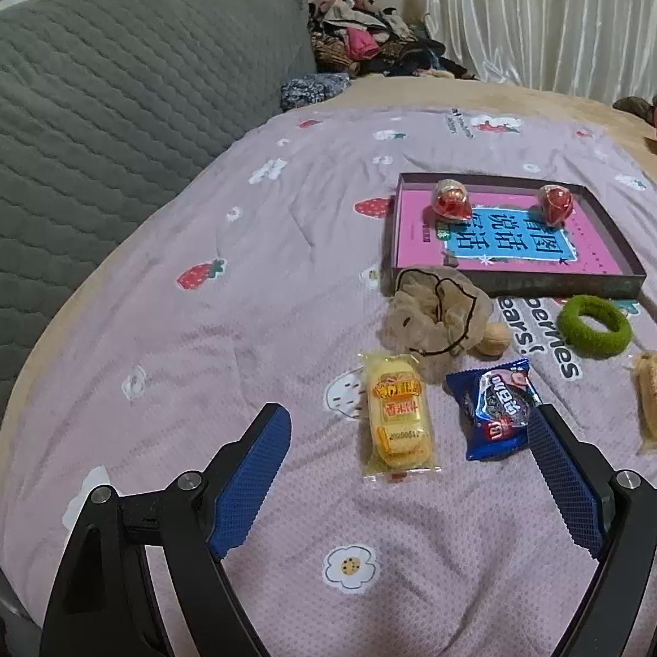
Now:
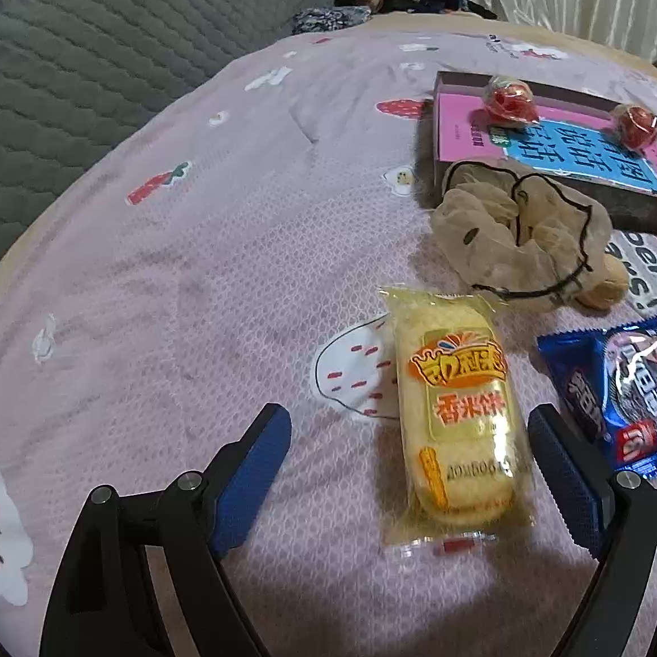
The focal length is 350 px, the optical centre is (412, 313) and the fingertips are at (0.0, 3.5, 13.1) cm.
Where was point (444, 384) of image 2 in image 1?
[389, 398]
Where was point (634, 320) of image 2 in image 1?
[512, 361]
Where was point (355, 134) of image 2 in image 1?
[340, 237]
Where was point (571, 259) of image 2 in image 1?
[459, 332]
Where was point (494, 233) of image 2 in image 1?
[421, 317]
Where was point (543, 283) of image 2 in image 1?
[443, 347]
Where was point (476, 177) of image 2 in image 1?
[415, 279]
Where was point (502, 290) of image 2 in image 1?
[422, 351]
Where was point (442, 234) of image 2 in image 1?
[393, 319]
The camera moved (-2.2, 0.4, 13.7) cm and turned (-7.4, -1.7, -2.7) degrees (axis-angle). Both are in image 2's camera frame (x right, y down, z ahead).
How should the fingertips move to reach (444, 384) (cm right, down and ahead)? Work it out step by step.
Same point in image 1: (389, 398)
Lens distortion: small
With the camera's turn undone = (389, 398) rotated by (7.4, 1.7, 2.7) degrees = (397, 350)
Parallax in x = 397 - 444 = -47 px
Pixels from centre = 397 - 412 = -15 px
Depth = (focal length * move right - pixels from centre * move ahead) / parallax = (350 * (-2.2) - (-15) * 13.7) / (-47) = (-770 - (-205.5)) / (-47) = -564.5 / (-47) = 12.0 cm
Right of the camera = (x - centre x) * depth / focal length = (444 - 412) * 12.0 / 350 = 1.1 cm
Down from the camera = (y - centre y) * depth / focal length = (384 - 313) * 12.0 / 350 = 2.4 cm
From the fingertips = (right, down, depth) - fingertips = (1.1, 2.4, 12.0) - (0.0, 3.5, 13.1) = (1.1, -1.1, -1.1) cm
Is that point where the fingertips would close? maybe
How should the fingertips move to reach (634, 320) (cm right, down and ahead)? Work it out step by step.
Same point in image 1: (512, 361)
Lens distortion: too large to triangulate
Estimated depth ≈ 16.8 cm
Right of the camera ≈ 12.5 cm
Down from the camera ≈ 0.4 cm
From the fingertips = (right, down, depth) - fingertips = (12.5, 0.4, 16.8) - (0.0, 3.5, 13.1) = (12.5, -3.1, 3.7) cm
Is that point where the fingertips would close? no
